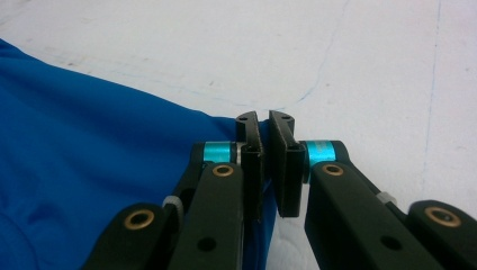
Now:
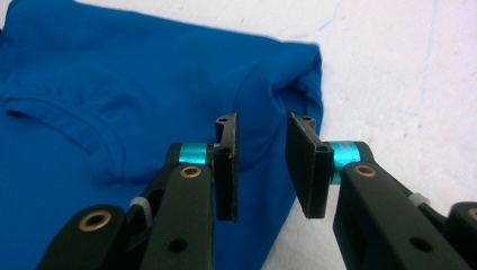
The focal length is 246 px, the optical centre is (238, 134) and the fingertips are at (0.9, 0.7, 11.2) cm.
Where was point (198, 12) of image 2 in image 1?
[163, 68]
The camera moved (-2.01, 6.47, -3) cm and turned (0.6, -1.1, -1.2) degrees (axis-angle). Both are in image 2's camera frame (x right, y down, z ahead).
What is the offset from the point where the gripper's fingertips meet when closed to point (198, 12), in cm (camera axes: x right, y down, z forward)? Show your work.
Same point in image 1: (163, 68)
Lens distortion: small
With the camera's turn undone = (163, 68) rotated by (-0.6, 1.1, 1.2) degrees = (170, 70)
Parallax in y = 70 - 12 = 58 px
Pixels from centre = 70 - 134 = -64 px
Depth = (focal length × move down - pixels from centre × move ahead) / parallax = (246 × 6.47 - (-64) × (-3)) / 58 = (1591.62 - 192) / 58 = 1399.62 / 58 = 24.1 cm
Right of the camera = (x - centre x) × depth / focal length = (198 - 238) × 24.1 / 246 = -3.9 cm
Down from the camera = (y - centre y) × depth / focal length = (12 - 134) × 24.1 / 246 = -12.0 cm
From the fingertips = (right, down, depth) - fingertips = (-3.9, -12.0, 24.1) - (0.9, 0.7, 11.2) = (-4.8, -12.7, 12.9) cm
Is that point where the fingertips would close? no
